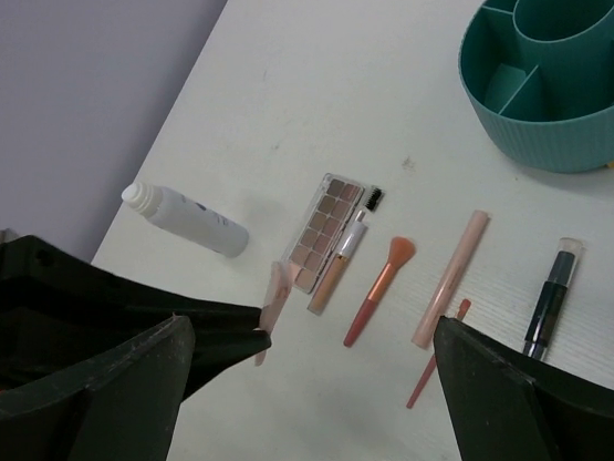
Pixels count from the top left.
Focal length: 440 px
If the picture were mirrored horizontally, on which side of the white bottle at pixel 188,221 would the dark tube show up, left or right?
left
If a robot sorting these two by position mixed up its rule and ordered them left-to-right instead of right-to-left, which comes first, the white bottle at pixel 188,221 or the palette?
the white bottle
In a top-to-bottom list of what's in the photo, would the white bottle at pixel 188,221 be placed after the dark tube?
no
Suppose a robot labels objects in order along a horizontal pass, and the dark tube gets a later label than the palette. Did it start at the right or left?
left
